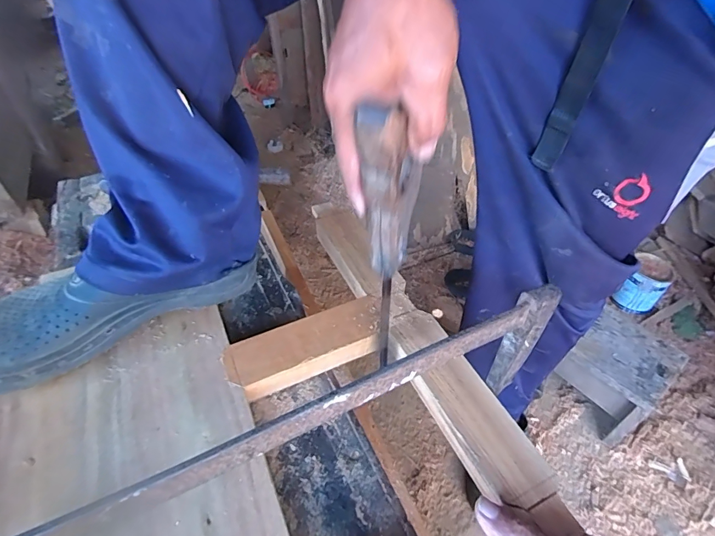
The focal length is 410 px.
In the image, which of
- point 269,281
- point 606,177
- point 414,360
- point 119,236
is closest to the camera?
point 414,360

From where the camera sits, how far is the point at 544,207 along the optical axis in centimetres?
44.2

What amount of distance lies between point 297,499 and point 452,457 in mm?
574

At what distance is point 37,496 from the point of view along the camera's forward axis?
29.8cm

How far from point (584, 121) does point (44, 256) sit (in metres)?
1.33

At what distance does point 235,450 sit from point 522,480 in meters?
0.23

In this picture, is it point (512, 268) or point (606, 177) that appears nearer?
point (606, 177)

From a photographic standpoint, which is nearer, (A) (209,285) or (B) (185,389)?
(B) (185,389)

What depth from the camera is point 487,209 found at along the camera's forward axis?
493mm

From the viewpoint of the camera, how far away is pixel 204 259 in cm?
36.5

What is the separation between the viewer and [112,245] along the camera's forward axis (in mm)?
362

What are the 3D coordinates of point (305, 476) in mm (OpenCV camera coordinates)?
(-44, 176, 344)

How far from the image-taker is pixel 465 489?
2.545ft

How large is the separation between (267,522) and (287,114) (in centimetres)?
186.1

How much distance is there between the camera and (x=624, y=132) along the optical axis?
374 mm

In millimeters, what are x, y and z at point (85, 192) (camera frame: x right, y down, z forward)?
(-431, -119, 644)

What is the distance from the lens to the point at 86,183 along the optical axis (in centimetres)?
66.0

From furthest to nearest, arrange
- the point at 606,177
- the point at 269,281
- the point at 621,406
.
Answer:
the point at 621,406 → the point at 269,281 → the point at 606,177

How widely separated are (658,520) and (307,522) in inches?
30.64

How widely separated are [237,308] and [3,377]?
0.690 ft

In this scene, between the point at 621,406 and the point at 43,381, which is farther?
the point at 621,406

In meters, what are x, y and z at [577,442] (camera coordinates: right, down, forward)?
(0.462, 0.366, 0.856)

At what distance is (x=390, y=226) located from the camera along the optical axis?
0.922ft
